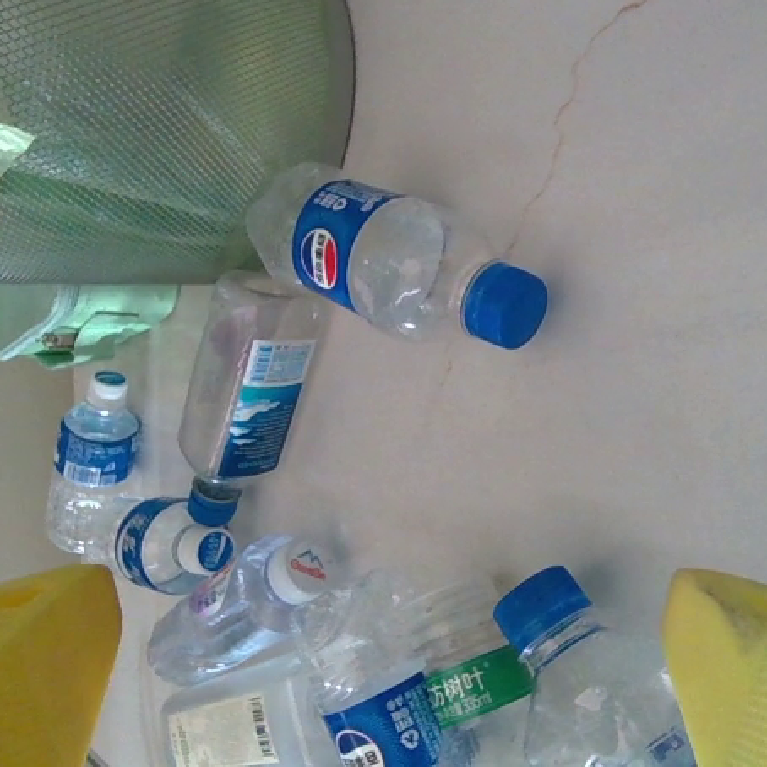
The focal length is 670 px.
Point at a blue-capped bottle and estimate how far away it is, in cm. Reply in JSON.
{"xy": [102, 429], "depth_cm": 54.9}
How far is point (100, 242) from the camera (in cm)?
32.0
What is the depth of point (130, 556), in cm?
43.4
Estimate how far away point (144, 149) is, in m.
0.291
